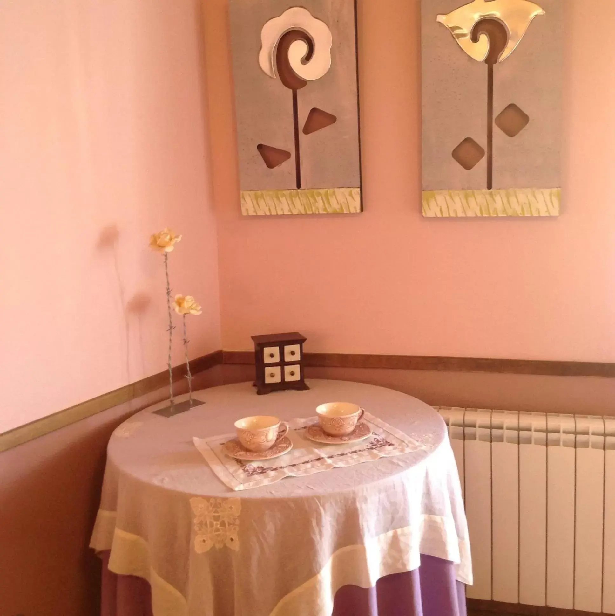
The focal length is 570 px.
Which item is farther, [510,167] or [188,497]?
[510,167]

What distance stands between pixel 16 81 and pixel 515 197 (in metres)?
1.51

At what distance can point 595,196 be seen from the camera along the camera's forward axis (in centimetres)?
186

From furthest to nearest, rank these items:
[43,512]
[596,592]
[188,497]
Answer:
[596,592]
[43,512]
[188,497]

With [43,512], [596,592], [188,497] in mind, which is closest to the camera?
[188,497]

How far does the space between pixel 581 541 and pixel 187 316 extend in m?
1.54

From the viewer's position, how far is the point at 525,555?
1895 mm

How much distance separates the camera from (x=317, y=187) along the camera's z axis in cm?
207

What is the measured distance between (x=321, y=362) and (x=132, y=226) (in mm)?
859

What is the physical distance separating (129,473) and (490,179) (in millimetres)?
1441

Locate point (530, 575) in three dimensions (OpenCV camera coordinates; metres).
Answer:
(0.75, 0.89, 1.90)

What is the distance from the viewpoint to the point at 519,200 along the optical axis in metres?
1.89

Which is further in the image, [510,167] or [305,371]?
[305,371]

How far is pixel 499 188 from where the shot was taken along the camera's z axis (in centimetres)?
190

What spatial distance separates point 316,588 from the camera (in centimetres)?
118

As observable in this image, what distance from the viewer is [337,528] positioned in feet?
4.00

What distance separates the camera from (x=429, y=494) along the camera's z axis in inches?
54.1

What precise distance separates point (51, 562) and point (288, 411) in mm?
771

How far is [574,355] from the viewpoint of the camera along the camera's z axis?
195 centimetres

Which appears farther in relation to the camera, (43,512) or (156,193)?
(156,193)

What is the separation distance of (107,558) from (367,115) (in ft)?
5.35

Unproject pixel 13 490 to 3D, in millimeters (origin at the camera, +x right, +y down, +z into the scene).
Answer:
(-745, 462, 1435)

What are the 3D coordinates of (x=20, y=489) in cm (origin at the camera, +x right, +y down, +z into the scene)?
(-74, 47, 146)
